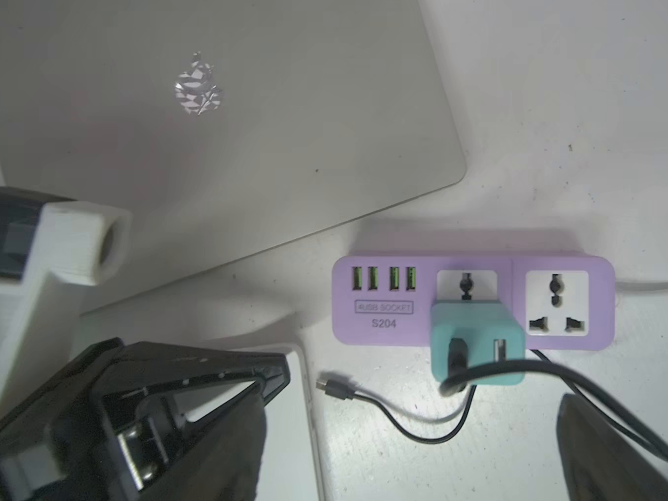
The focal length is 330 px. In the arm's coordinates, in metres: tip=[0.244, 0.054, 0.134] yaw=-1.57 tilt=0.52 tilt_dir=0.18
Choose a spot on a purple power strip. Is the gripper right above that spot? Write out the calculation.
Purple power strip: at (384, 298)
Where the gripper would land: (400, 327)
Gap right in the picture ≈ -0.009 m
Gap up in the picture ≈ 0.015 m
Picture right, in the arm's axes = (cos(yaw), sin(yaw)) = (cos(-1.57), sin(-1.57)) = (0.001, -1.000)
Picture up, in the arm's axes = (-sin(yaw), cos(yaw)) = (1.000, 0.001)
Move = gap right * picture right + gap up * picture up = -0.009 * (0.001, -1.000) + 0.015 * (1.000, 0.001) = (0.015, 0.009) m
Target = tip + move = (0.244, 0.054) + (0.015, 0.009) = (0.259, 0.063) m
Length of the move = sqrt(0.015^2 + 0.009^2) = 0.017 m
Lined up (within 0.02 m)? 0.017 < 0.02, so yes
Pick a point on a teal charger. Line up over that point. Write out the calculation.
Teal charger: at (476, 343)
Where the gripper would land: (400, 327)
Gap right in the picture ≈ 0.033 m
Gap up in the picture ≈ 0.006 m (measured parallel to the ground, though from here the point appears below the landing spot)
Picture right, in the arm's axes = (cos(yaw), sin(yaw)) = (cos(-1.57), sin(-1.57)) = (0.001, -1.000)
Picture up, in the arm's axes = (-sin(yaw), cos(yaw)) = (1.000, 0.001)
Move = gap right * picture right + gap up * picture up = 0.033 * (0.001, -1.000) + 0.006 * (1.000, 0.001) = (0.006, -0.033) m
Target = tip + move = (0.244, 0.054) + (0.006, -0.033) = (0.250, 0.021) m
Length of the move = sqrt(0.006^2 + (-0.033)^2) = 0.034 m
Lined up already (within 0.02 m)? 0.034 >= 0.02, so no
